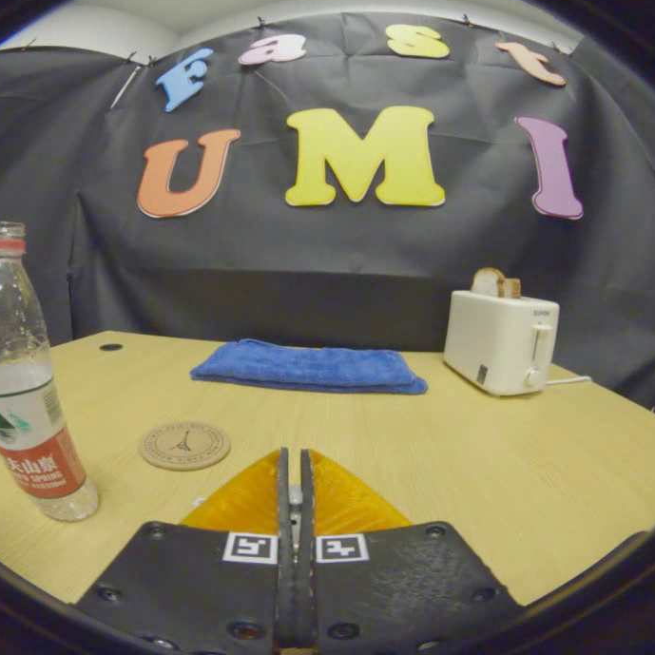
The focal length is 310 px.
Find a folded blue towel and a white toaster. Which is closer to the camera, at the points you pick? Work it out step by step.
Folded blue towel: pixel (308, 368), depth ≈ 48.9 cm
White toaster: pixel (503, 342), depth ≈ 38.1 cm
Comparison: 38.1 < 48.9
Closer: white toaster
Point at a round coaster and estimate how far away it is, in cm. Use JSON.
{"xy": [185, 445], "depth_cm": 27.0}
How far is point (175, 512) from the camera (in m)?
0.17
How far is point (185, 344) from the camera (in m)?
0.69
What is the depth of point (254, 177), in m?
0.69
